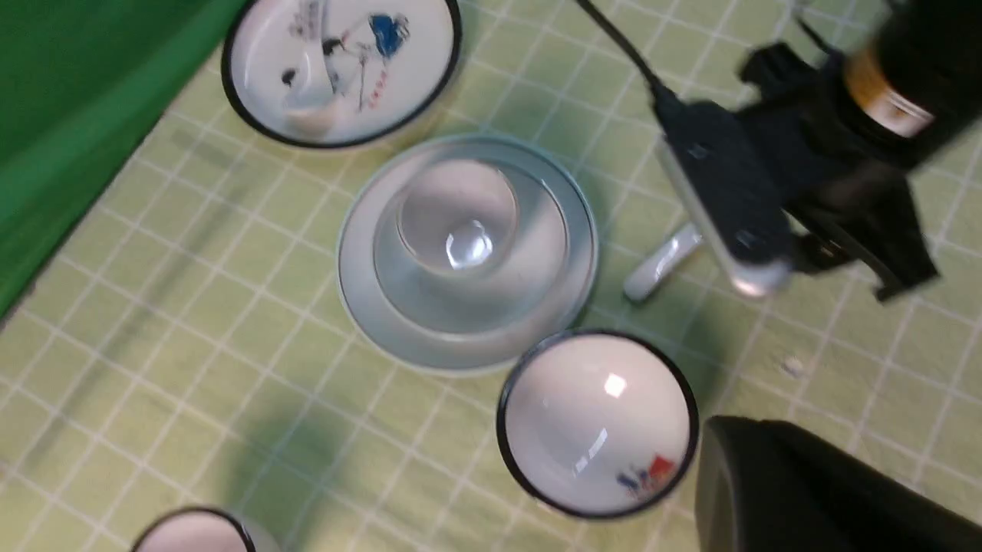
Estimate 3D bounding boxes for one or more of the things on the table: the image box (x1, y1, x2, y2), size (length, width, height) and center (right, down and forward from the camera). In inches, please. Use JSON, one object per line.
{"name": "white bowl", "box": [496, 330, 698, 519], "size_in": [4.3, 4.0, 2.0], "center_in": [2.5, 3.6, 16.4]}
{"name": "white bowl", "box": [397, 159, 519, 275], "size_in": [2.7, 2.2, 3.4], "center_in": [-0.6, -1.1, 17.5]}

